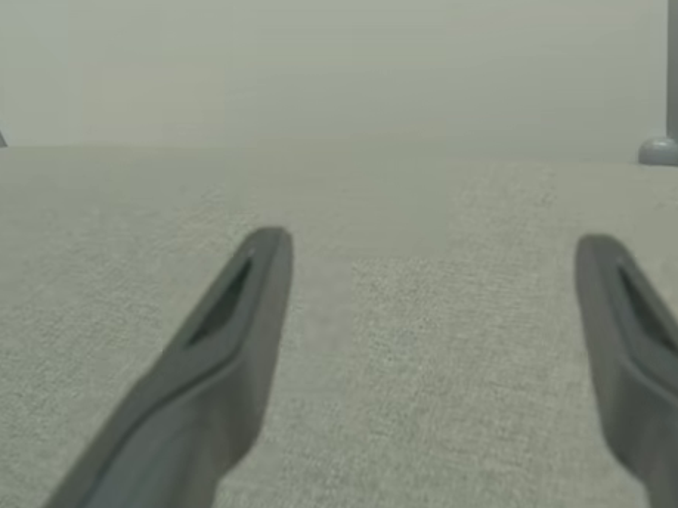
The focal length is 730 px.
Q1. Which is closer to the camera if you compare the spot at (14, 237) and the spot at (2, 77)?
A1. The spot at (14, 237).

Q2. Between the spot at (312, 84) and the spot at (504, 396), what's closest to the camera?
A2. The spot at (504, 396).

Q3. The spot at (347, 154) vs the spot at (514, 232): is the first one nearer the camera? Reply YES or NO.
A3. NO.

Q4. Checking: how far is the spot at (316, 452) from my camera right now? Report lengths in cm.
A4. Around 25cm.

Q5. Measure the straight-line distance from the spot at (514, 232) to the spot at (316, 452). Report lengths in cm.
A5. Around 15cm.

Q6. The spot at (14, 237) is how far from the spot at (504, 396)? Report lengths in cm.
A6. Around 33cm.

